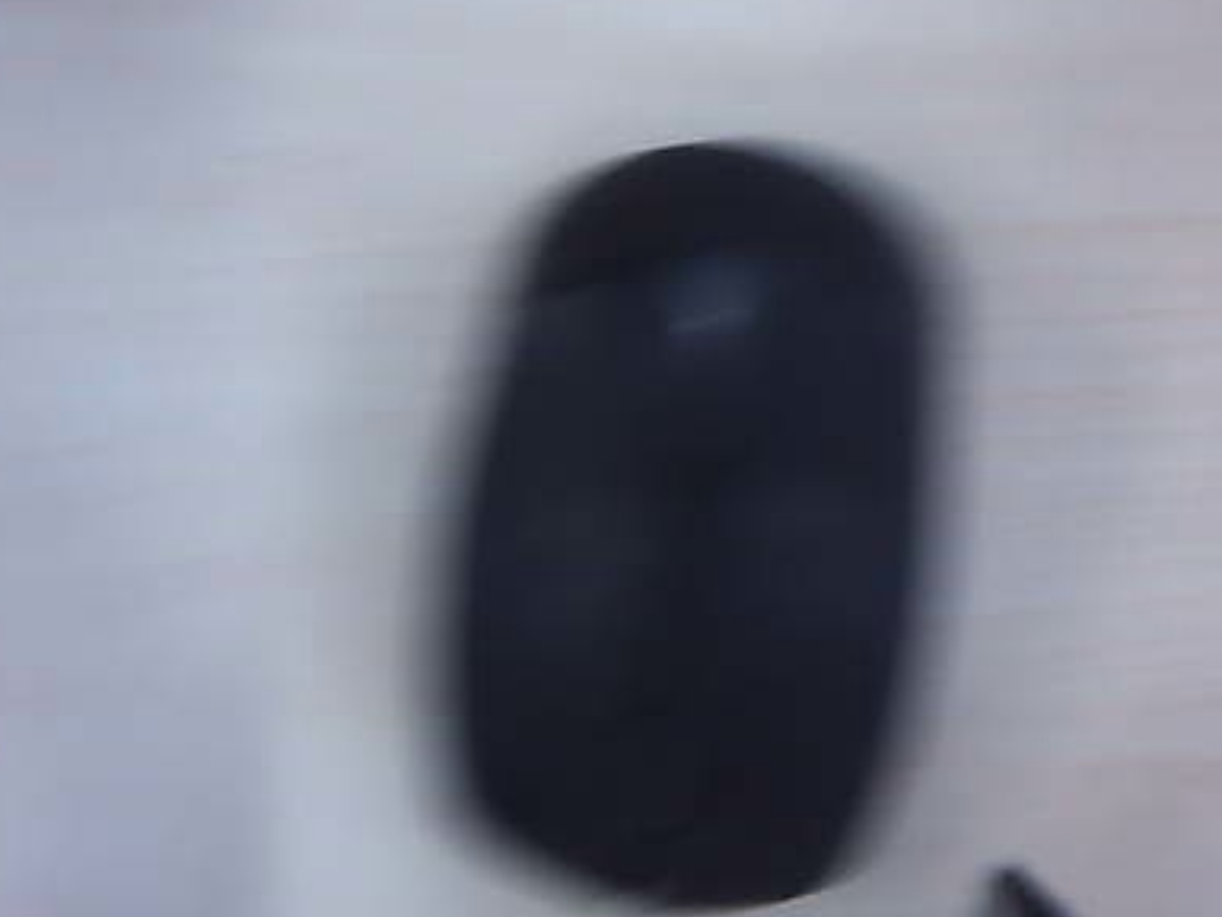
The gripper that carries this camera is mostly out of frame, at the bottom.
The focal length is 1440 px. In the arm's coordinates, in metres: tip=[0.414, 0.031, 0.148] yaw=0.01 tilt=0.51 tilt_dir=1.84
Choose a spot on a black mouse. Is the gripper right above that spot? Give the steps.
Black mouse: at (688, 523)
Going straight down, the gripper lands at: (569, 590)
Offset right in the image ≈ 0.014 m
Offset up in the image ≈ 0.010 m
Image right, in the arm's axes = (cos(yaw), sin(yaw)) = (cos(0.01), sin(0.01)) = (1.000, 0.010)
Image up, in the arm's axes = (-sin(yaw), cos(yaw)) = (-0.010, 1.000)
Move = offset right × image right + offset up × image up = 0.014 × (1.000, 0.010) + 0.010 × (-0.010, 1.000) = (0.014, 0.010) m
Goal = tip + move = (0.414, 0.031) + (0.014, 0.010) = (0.428, 0.041) m
Distance to move = √(0.014² + 0.010²) = 0.017 m
Lined up (within 0.02 m)? 0.017 < 0.02, so yes
